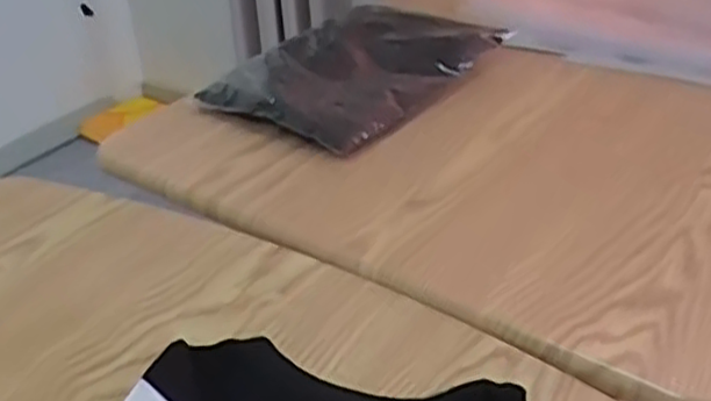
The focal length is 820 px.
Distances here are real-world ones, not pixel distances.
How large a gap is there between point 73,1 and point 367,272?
2034 millimetres

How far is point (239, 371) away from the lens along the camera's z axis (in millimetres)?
500

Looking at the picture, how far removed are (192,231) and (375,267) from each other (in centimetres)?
16.9

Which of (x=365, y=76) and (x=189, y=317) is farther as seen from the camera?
(x=365, y=76)

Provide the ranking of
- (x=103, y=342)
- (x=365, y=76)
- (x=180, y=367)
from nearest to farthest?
(x=180, y=367) < (x=103, y=342) < (x=365, y=76)

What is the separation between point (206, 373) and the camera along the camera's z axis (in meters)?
0.492

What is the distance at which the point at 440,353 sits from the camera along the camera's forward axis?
0.539 meters

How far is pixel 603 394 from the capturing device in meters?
0.507

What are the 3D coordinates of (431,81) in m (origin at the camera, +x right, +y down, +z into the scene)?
(0.077, -0.119, 0.829)

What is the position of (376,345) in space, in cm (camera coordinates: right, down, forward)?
(1.4, 9.6, 54.6)

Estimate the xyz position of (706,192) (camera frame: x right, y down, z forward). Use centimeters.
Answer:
(28.6, -0.7, 67.6)

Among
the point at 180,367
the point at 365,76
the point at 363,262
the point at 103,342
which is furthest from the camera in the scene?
the point at 365,76

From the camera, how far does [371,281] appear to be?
0.595 m

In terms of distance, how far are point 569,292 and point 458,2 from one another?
1.701ft

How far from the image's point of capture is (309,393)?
0.495 m

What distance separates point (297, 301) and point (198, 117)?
0.301 meters

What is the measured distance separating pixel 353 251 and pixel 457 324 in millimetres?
102

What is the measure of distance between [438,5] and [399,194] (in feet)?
1.364

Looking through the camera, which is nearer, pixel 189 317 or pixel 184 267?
pixel 189 317

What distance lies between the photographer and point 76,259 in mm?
631

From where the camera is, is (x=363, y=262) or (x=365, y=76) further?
(x=365, y=76)

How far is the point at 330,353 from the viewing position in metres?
0.529

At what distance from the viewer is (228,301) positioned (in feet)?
1.877
